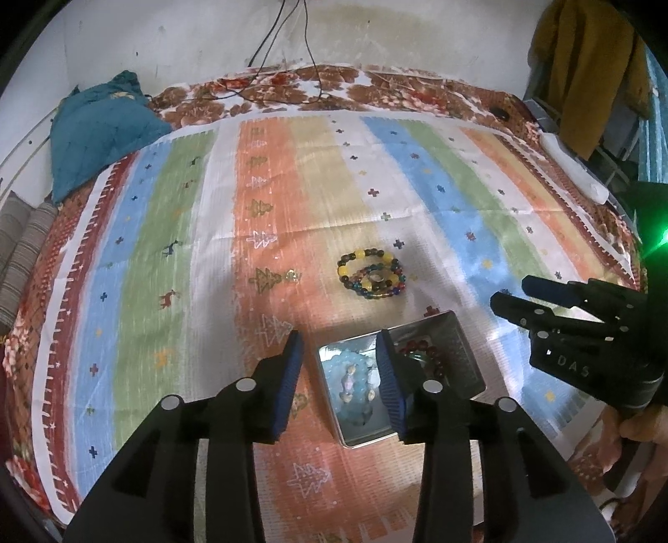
What's the distance from my viewpoint to the surface at (x=251, y=224)?
=> Somewhere near 35.5 cm.
How far back from the lens is the surface at (x=215, y=366)?
=> The camera is 23.8 cm from the surface at (x=215, y=366).
Say whether the surface at (x=542, y=298) sits closer to the lens than the surface at (x=434, y=287) does.
=> Yes
Is the surface at (x=418, y=148) more in the foreground than the surface at (x=459, y=209)?
=> No
Would you say the surface at (x=356, y=177) sits under 20 cm away from the camera?
=> No
In three-dimensional space, how far apart are the surface at (x=418, y=148) and the surface at (x=215, y=366)?
=> Around 58.2 cm.
Can you measure the surface at (x=251, y=224) to the surface at (x=356, y=177)?
=> Straight line: 20.6 cm.
